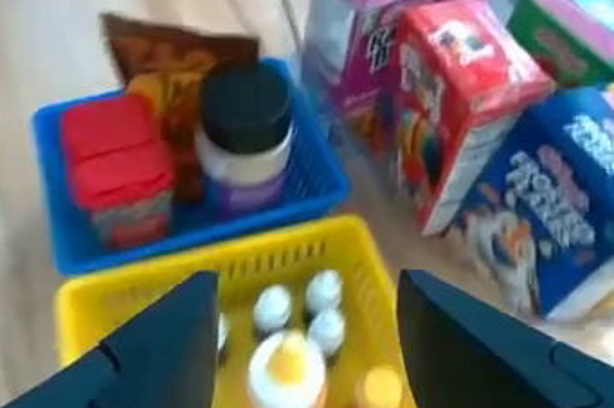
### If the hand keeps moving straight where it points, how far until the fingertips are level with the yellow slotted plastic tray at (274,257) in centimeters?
17.5cm.

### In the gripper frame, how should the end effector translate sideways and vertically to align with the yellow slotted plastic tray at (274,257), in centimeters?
Left: 0.6cm, then down: 7.6cm.

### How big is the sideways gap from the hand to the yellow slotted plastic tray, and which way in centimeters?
Left: 0.6cm.

